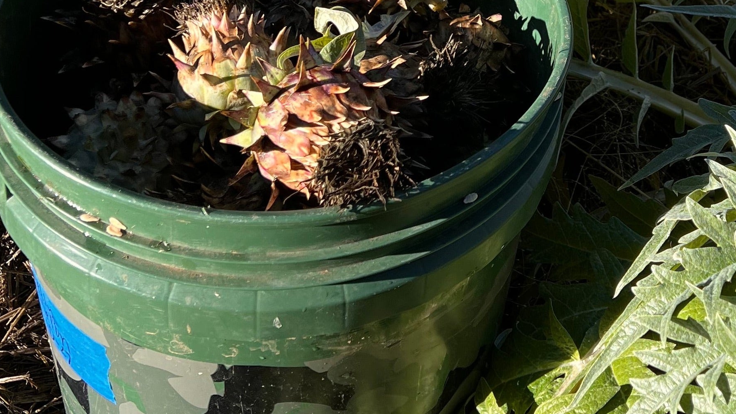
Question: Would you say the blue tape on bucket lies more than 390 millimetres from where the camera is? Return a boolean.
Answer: True

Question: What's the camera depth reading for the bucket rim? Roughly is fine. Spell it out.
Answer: Eight hundred ten millimetres

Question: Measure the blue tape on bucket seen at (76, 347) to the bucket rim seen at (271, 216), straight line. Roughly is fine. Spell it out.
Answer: One hundred eighty-three millimetres

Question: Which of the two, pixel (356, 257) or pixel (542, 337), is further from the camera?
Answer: Pixel (542, 337)

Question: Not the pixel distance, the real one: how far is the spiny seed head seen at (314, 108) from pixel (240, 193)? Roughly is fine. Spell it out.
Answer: Eighty-one millimetres

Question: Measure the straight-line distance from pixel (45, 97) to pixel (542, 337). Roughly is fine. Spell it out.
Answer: Three hundred sixteen millimetres

